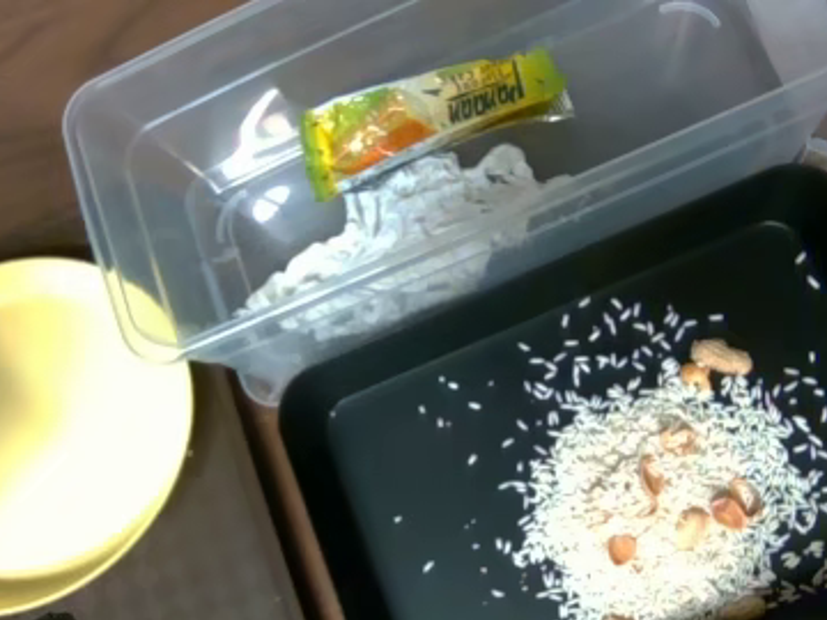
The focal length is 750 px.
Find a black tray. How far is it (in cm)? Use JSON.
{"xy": [407, 598], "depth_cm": 35.9}
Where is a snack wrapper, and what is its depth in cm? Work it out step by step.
Location: (435, 115)
Endpoints: (307, 158), (556, 70)
Apparent size = sqrt((556 - 307)^2 + (158 - 70)^2) = 264 px
Actual size: about 13.2 cm
Depth = focal length * actual size / apparent size = 750 * 13.2 / 264 = 37.5 cm
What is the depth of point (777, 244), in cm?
35.6
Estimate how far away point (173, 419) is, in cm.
39.0
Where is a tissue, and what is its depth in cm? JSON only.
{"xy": [384, 219], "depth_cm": 37.1}
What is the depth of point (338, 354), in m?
0.358
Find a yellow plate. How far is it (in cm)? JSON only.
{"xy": [3, 437], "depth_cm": 40.7}
